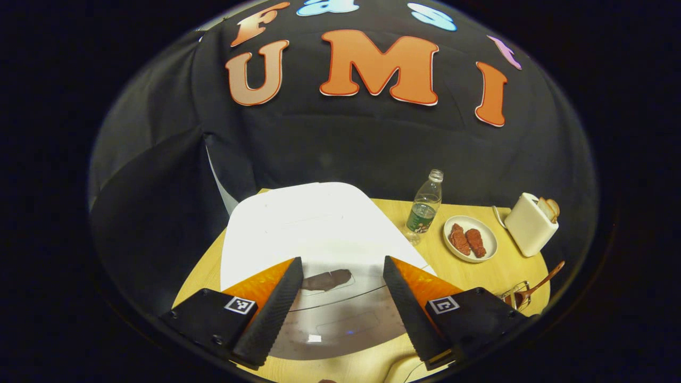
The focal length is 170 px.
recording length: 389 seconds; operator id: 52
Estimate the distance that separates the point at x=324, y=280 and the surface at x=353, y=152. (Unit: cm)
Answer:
48.6 centimeters
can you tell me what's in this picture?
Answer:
it's a fisheye view of a gripper over a wooden table with a big white object, a bottle, a plate of reddish-brown pieces and a white container, in front of a black cloth with colorful letters on it.
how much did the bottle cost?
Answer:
can't tell from the photo.
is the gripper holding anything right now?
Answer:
no, its jaws are open and it doesn't seem to be holding anything.
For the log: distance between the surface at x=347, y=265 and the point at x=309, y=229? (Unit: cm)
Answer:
8.0 centimeters
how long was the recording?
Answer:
the recording was 389 seconds long.
